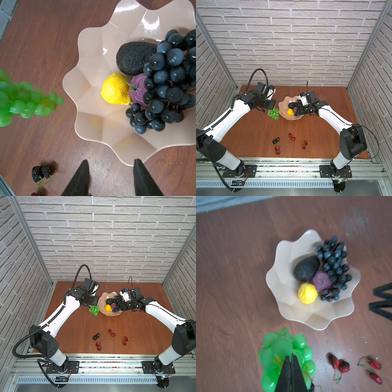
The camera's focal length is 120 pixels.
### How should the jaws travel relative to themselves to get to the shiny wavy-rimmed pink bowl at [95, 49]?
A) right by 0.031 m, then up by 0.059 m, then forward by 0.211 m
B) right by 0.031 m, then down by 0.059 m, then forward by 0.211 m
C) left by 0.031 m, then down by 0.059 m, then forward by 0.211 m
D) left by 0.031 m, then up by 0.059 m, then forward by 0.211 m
D

